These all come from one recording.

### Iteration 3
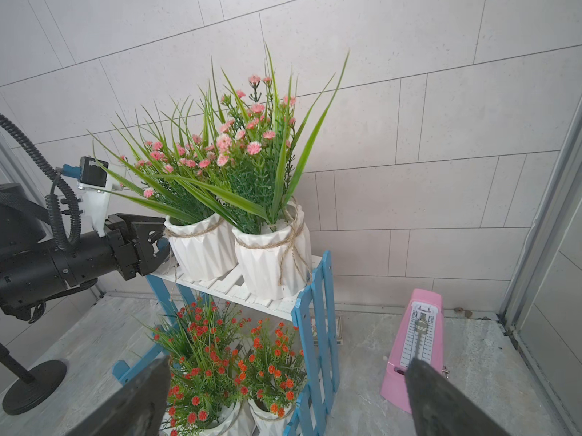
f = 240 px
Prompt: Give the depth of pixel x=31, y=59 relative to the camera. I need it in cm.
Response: ~51.8 centimetres


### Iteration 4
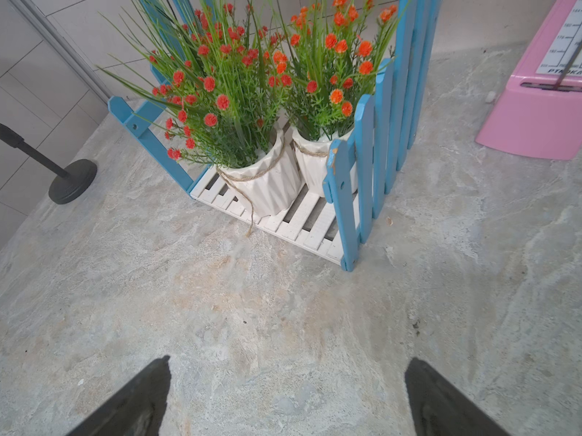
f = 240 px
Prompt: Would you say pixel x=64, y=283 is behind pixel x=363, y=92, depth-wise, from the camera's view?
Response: yes

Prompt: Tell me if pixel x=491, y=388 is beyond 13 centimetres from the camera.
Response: yes

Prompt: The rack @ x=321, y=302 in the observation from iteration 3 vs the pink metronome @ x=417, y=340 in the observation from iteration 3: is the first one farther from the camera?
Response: no

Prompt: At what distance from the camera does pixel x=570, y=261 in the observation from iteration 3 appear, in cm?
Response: ~39.1 centimetres

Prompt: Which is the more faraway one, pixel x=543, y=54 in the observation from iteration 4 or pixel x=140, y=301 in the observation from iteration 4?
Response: pixel x=140, y=301 in the observation from iteration 4

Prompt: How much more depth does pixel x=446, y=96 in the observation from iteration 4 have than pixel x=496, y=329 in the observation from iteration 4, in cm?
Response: ~15.2 centimetres

